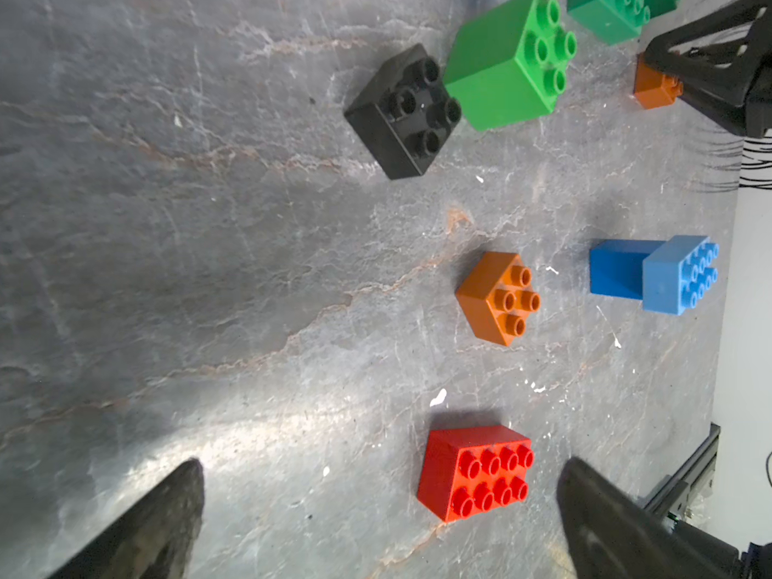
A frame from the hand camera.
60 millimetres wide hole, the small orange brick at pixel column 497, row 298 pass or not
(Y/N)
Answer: Y.
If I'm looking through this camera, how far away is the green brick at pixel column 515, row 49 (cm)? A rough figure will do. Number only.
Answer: 14
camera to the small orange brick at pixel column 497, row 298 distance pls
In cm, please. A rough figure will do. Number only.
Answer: 17
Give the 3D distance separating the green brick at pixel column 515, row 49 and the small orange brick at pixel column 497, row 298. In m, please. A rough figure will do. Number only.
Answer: 0.10
